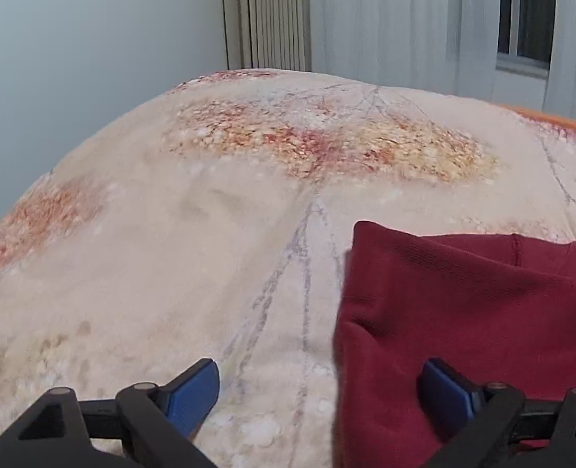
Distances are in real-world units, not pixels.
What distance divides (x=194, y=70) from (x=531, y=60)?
2.277 metres

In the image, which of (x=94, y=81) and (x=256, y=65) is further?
(x=256, y=65)

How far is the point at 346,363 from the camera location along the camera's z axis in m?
0.136

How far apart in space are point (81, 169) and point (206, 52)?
2.045m

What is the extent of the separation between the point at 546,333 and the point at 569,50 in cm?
248.8

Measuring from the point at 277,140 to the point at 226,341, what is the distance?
0.654 ft

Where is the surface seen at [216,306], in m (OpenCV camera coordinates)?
(-0.034, 0.033, 0.177)

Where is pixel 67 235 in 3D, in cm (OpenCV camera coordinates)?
(-15.1, -0.2, 23.4)

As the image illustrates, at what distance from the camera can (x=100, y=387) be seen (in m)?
0.138

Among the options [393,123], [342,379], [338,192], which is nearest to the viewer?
[342,379]

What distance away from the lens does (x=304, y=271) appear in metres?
0.191

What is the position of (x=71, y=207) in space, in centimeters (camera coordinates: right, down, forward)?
(-16.5, -2.3, 26.3)

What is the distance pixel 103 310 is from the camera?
175mm

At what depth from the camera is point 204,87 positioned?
0.410m

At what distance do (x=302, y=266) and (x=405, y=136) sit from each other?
19.2cm

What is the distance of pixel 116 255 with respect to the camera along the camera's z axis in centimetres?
21.2

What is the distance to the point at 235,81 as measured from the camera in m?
0.424

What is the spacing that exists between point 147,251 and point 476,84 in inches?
92.79

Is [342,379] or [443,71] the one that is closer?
[342,379]

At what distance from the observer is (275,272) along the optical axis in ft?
0.632

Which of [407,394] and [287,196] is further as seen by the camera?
[287,196]

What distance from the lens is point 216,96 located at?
38.7cm

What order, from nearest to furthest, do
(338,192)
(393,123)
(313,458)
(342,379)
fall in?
(313,458) < (342,379) < (338,192) < (393,123)
